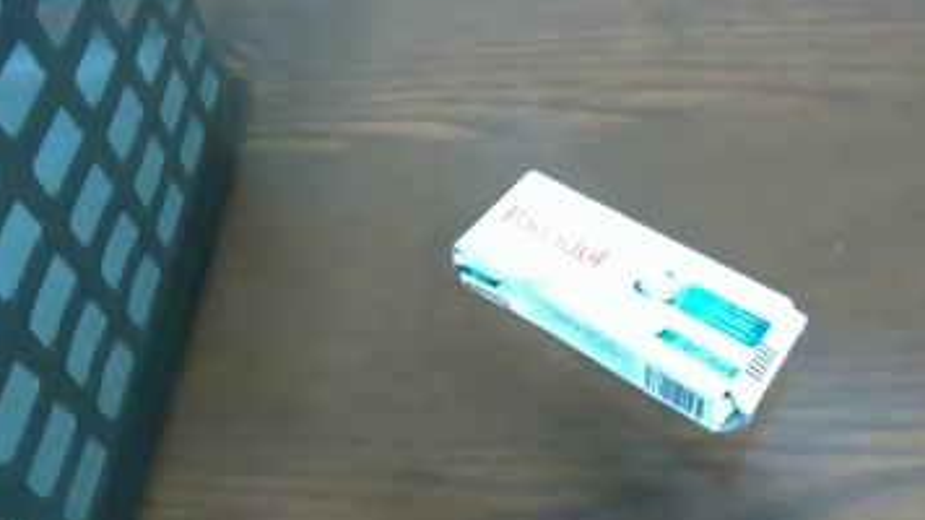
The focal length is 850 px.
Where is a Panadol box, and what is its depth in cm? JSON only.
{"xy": [650, 305], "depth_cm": 30.6}
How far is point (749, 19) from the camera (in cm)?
42.1
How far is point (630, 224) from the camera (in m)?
0.33
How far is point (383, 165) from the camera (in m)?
0.39
